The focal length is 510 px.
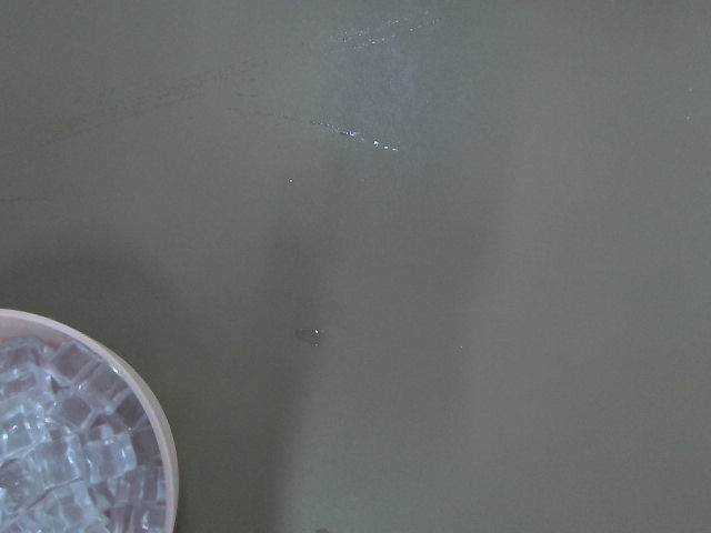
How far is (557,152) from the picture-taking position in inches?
15.62

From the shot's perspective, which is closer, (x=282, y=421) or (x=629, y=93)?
(x=282, y=421)

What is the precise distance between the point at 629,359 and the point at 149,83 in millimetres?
411

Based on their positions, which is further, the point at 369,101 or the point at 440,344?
the point at 369,101

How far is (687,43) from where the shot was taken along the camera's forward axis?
41.7 cm

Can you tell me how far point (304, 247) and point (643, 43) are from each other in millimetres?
320

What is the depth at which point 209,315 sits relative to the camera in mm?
364

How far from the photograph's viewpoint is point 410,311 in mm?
373

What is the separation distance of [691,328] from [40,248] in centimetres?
47.9

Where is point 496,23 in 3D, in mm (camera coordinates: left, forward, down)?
(-111, 410, -193)

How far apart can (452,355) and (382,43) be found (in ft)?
0.807

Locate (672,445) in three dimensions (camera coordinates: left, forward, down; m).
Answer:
(-0.228, 0.369, 0.131)

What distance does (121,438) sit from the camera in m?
0.298

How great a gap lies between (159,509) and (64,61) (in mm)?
325

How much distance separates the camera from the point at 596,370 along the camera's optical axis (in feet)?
1.227

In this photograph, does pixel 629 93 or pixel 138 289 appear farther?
pixel 629 93

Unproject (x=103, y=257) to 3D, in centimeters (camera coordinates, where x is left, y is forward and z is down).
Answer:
(18.0, 36.6, -0.6)

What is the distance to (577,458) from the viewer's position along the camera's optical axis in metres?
0.364

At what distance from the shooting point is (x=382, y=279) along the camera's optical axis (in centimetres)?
37.5

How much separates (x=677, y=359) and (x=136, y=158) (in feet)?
1.396

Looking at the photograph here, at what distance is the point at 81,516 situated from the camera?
288 millimetres
